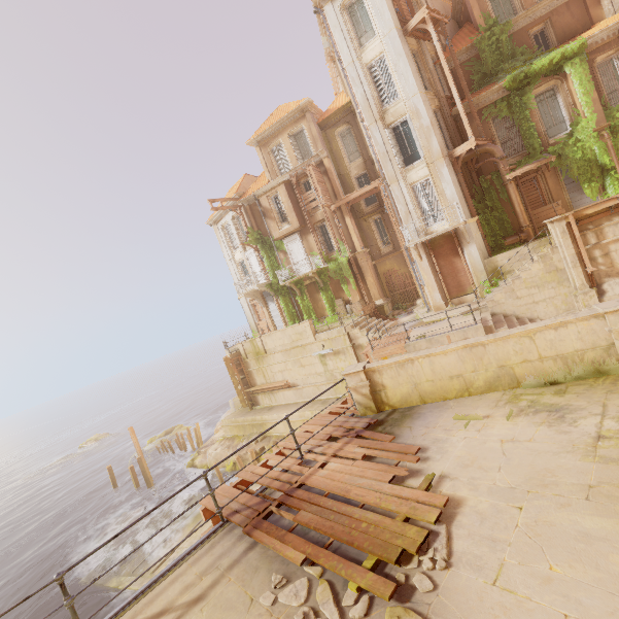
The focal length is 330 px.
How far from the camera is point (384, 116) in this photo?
20044 millimetres

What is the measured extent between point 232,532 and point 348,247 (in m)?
23.0

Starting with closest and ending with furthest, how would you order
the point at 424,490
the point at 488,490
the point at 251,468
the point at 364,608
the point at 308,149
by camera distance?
1. the point at 364,608
2. the point at 488,490
3. the point at 424,490
4. the point at 251,468
5. the point at 308,149

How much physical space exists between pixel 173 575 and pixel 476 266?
19362 millimetres

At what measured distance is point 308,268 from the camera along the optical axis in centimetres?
2637

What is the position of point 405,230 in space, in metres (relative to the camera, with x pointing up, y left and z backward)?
(4.71, -5.65, -19.51)

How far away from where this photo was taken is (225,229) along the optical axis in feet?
109

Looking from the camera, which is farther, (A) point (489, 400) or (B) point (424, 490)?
(A) point (489, 400)

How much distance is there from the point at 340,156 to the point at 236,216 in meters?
11.1

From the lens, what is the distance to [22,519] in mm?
34388

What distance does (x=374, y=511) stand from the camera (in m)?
4.83

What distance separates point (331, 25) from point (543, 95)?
43.3 ft

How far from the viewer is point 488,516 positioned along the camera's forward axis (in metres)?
4.03

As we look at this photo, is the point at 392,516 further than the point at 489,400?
No

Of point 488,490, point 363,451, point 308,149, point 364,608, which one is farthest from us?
point 308,149

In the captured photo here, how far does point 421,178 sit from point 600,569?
20.1 m

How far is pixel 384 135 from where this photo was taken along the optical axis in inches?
793

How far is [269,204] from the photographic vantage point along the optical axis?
28.3 m

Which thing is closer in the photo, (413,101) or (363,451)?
(363,451)

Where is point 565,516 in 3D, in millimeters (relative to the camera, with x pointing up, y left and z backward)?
(-2262, -2807, -3664)

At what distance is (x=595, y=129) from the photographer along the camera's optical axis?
17821 millimetres

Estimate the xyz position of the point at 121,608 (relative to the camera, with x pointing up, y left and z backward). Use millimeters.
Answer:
(-4291, 2714, -4730)

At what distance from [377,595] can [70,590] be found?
83.0 ft
